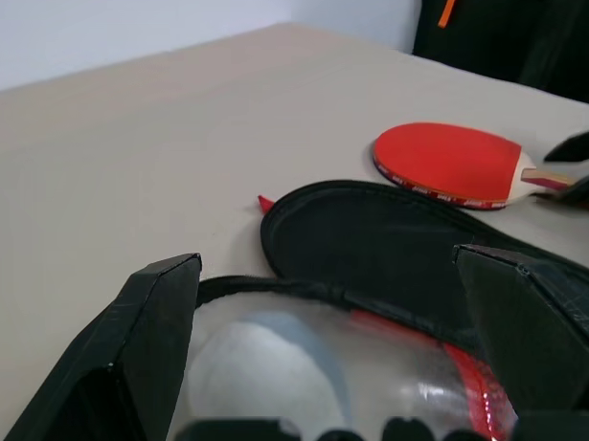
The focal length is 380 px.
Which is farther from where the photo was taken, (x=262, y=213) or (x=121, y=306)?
(x=262, y=213)

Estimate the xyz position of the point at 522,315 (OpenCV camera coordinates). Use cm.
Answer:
(4.5, 1.9, 7.5)

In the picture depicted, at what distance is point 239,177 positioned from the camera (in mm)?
351

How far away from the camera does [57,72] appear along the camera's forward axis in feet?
1.789

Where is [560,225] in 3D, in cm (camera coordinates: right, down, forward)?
(23.0, 0.4, 32.5)

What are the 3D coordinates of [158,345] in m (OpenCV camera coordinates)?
(-0.026, 0.024, 0.072)

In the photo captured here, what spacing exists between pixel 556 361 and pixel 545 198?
13.55 inches

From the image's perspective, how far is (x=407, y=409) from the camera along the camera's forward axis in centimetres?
19.1

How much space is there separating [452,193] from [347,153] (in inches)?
4.56

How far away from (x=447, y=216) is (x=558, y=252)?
91 millimetres

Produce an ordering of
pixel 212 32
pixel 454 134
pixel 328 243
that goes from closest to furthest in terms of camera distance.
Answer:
pixel 328 243 < pixel 454 134 < pixel 212 32

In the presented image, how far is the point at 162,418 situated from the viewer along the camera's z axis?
7.1 centimetres

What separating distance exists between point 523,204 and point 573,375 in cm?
33.0

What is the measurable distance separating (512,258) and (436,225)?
23.5 cm

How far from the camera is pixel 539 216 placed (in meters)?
0.332

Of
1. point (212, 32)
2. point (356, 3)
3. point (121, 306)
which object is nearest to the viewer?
point (121, 306)

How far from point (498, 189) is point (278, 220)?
20.0 cm

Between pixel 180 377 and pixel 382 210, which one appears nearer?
pixel 180 377

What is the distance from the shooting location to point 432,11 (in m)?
1.040

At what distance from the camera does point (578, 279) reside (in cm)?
24.6

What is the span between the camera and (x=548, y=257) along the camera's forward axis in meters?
0.273

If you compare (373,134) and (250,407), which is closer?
(250,407)

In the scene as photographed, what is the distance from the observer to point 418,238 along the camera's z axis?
29.4 cm
